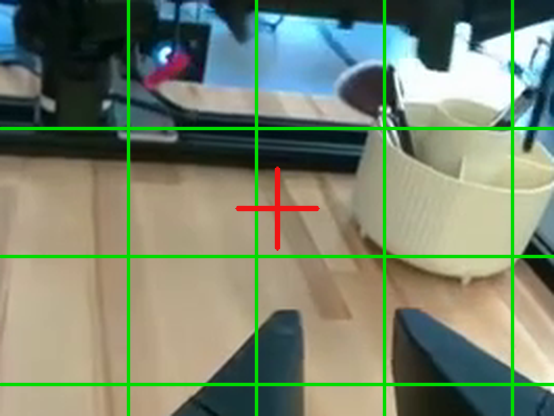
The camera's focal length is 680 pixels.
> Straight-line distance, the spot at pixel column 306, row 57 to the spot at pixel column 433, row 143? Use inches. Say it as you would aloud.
one hundred nineteen inches
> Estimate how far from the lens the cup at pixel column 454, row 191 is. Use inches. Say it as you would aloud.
nineteen inches
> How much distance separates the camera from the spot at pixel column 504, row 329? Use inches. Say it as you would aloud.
nineteen inches
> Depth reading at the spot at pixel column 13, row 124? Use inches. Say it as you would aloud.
twenty-two inches
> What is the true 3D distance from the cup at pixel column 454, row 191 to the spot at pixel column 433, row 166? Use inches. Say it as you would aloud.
two inches
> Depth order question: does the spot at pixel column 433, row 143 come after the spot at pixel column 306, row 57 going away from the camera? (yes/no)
no
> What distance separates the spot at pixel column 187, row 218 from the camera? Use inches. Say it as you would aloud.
twenty-one inches
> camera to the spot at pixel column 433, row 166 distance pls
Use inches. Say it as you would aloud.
twenty-one inches
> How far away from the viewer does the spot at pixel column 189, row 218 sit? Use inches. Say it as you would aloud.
twenty-one inches
